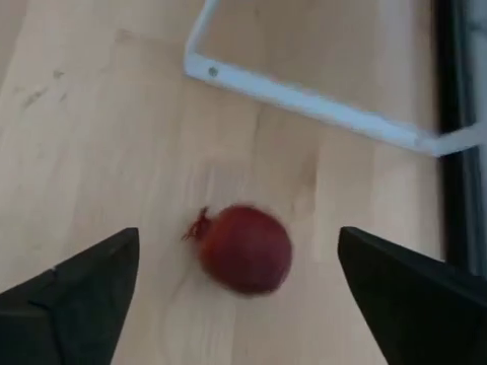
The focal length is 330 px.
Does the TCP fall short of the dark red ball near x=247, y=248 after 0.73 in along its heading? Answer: yes
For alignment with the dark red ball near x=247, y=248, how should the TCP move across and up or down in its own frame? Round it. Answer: You'd go 0 in to the right and 1 in down.
